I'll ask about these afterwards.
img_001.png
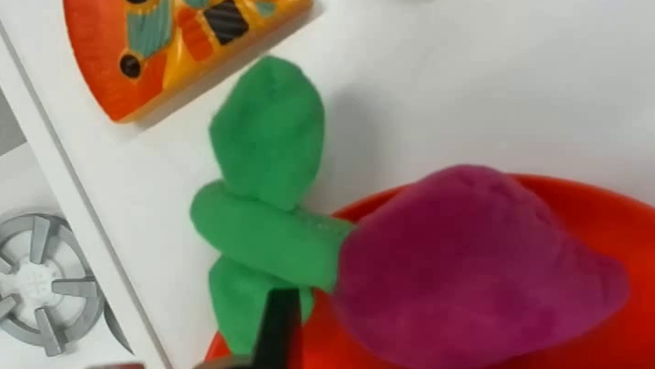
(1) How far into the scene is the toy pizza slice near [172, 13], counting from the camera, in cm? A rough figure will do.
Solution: 20
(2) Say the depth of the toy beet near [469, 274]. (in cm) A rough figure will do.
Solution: 16
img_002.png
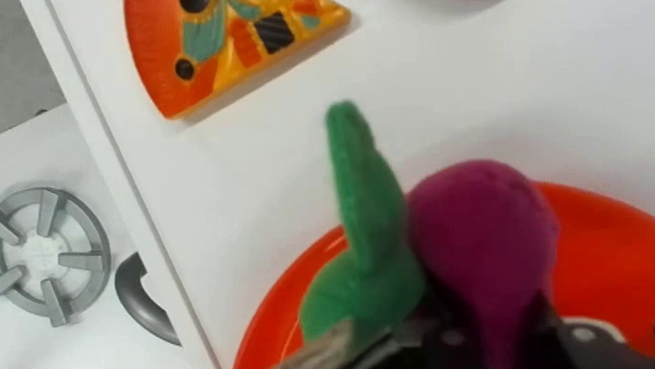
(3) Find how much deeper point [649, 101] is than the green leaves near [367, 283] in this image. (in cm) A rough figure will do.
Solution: 6
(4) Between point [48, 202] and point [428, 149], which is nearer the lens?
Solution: point [428, 149]
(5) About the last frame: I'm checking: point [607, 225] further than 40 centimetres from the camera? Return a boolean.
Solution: False
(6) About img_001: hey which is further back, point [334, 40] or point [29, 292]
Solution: point [29, 292]
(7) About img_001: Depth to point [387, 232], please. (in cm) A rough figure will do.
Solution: 16
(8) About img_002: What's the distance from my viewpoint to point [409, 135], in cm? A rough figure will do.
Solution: 23
